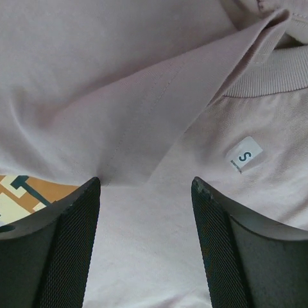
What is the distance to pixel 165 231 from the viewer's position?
0.649 ft

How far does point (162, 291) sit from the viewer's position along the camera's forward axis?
23.9 cm

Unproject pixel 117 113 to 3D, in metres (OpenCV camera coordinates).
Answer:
(-0.020, -0.022, 0.136)

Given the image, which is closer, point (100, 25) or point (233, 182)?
point (100, 25)

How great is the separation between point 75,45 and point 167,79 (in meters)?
0.052

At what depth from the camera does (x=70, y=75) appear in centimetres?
14.0

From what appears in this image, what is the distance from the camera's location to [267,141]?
14.7 centimetres

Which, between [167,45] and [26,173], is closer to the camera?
[167,45]

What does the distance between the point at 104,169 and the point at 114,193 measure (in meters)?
0.036

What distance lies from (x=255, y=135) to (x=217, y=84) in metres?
0.047

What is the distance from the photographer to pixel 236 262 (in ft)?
0.252

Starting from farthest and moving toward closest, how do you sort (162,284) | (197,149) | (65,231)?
(162,284)
(197,149)
(65,231)

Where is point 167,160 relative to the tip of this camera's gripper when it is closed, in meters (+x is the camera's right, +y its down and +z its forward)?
(0.013, -0.015, 0.016)

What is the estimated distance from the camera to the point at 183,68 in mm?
119

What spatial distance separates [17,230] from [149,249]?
152 mm

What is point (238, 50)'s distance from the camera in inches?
4.34

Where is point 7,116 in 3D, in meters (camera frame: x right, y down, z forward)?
(-0.096, -0.025, 0.159)

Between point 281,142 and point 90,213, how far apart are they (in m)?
0.115

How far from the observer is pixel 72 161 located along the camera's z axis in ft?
0.513

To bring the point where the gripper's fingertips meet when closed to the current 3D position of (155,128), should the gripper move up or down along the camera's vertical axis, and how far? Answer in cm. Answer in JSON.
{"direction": "up", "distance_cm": 3.4}

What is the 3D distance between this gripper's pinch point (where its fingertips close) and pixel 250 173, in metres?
0.067

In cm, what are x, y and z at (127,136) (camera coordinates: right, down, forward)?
(-1.5, -1.0, 14.2)

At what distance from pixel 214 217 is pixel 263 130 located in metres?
0.069

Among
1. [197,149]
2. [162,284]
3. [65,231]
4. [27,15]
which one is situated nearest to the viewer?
[65,231]

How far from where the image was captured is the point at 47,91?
0.146 meters

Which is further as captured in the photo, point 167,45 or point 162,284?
point 162,284

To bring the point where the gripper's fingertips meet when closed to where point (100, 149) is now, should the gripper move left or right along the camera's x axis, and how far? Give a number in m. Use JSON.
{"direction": "left", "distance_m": 0.027}
